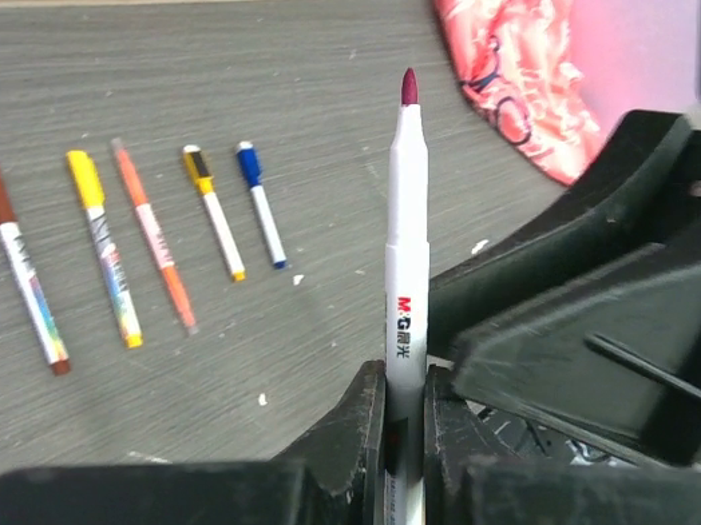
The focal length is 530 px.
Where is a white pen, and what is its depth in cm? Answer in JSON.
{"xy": [406, 251], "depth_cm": 11.6}
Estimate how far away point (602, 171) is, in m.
0.168
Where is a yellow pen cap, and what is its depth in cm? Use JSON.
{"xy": [82, 166], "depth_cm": 35.7}
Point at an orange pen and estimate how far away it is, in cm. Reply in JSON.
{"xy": [150, 226], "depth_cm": 37.6}
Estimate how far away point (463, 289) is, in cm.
14.0
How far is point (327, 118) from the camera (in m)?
0.511
